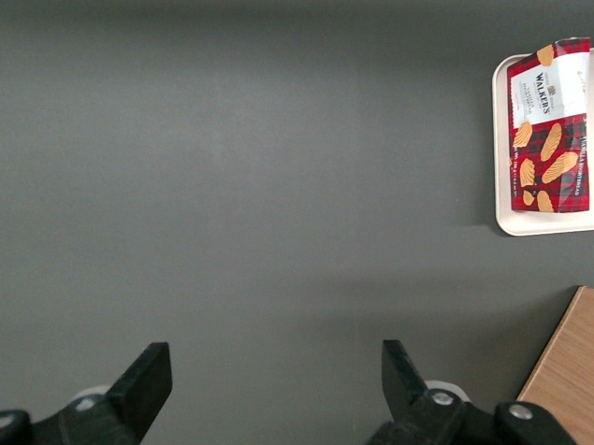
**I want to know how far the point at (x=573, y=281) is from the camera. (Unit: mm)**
around 562 mm

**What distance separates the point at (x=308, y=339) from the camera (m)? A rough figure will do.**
around 0.58 m

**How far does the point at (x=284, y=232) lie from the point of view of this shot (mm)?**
around 567 mm

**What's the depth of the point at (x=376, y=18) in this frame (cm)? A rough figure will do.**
around 53 cm

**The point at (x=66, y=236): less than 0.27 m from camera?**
no

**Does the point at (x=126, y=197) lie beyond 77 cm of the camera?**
no

